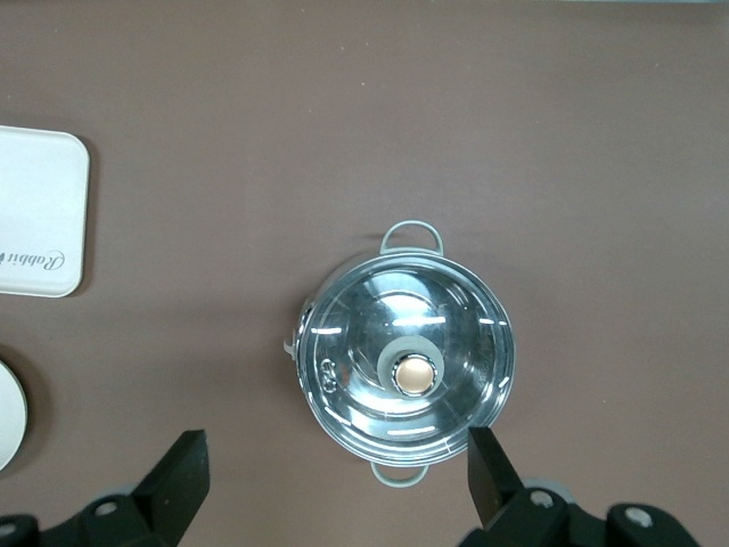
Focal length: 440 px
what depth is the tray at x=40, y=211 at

Relative to the camera, the tray at x=40, y=211 sits at a depth of 23.1 inches.

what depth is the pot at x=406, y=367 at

Relative to the camera, the pot at x=406, y=367 sits at a depth of 17.3 inches.

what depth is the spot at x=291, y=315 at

Relative to the camera, the spot at x=291, y=315 sits at a depth of 24.1 inches.

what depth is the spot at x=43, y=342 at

Relative to the camera, the spot at x=43, y=342 sits at a depth of 23.5 inches.

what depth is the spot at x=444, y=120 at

Relative to the camera, the spot at x=444, y=120 sits at a depth of 23.9 inches.

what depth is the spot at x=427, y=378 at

Relative to the camera, the spot at x=427, y=378 sits at a depth of 17.3 inches.

